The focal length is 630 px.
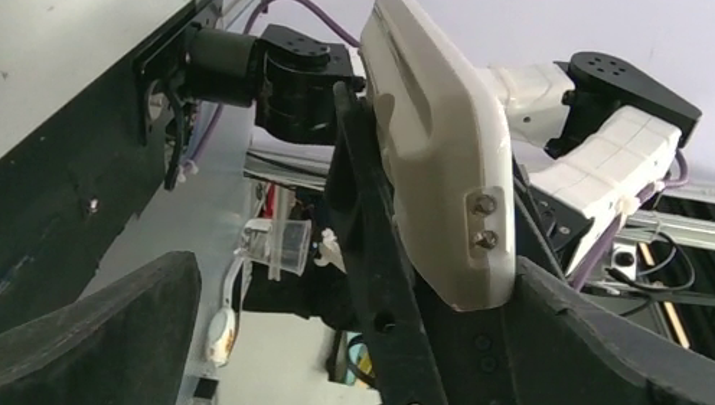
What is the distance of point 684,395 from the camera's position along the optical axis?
6.6cm

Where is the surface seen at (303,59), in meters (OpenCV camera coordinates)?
(-0.041, -0.110, 0.481)

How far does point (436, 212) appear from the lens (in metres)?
0.119

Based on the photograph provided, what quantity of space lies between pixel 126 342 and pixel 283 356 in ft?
9.286

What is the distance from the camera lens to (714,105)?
87.4 cm

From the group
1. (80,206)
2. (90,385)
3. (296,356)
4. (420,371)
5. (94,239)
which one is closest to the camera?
(90,385)

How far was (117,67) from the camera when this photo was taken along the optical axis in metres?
0.417

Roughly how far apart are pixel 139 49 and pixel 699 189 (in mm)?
861

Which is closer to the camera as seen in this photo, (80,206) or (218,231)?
(80,206)

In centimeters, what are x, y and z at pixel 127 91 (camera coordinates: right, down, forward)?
(-16.2, -7.8, 44.1)

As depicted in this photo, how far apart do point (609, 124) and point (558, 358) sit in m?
0.432

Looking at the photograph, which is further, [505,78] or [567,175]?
[505,78]

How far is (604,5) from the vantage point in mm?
796

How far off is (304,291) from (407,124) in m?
1.604

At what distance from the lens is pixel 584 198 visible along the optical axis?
394 mm

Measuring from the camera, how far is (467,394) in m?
0.223

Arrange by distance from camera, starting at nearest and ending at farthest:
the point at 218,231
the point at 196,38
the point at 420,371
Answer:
the point at 420,371
the point at 196,38
the point at 218,231

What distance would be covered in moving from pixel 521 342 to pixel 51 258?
12.80 inches

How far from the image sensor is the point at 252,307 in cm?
172.2

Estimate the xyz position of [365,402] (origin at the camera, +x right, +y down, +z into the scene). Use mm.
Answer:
(36, 875, 2735)

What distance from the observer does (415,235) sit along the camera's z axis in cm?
12.8

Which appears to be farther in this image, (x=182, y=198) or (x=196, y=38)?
(x=182, y=198)

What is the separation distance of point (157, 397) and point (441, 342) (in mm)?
128
